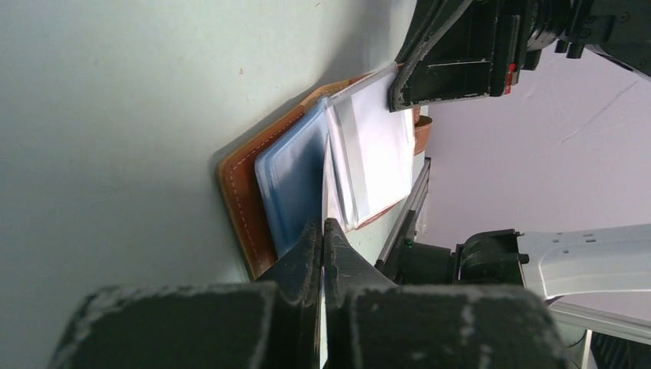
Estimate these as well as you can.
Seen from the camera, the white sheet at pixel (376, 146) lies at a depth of 195 mm.
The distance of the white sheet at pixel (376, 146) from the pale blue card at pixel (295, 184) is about 76 mm.
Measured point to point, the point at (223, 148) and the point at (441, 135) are 621 mm apart.
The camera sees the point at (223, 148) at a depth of 109 mm.
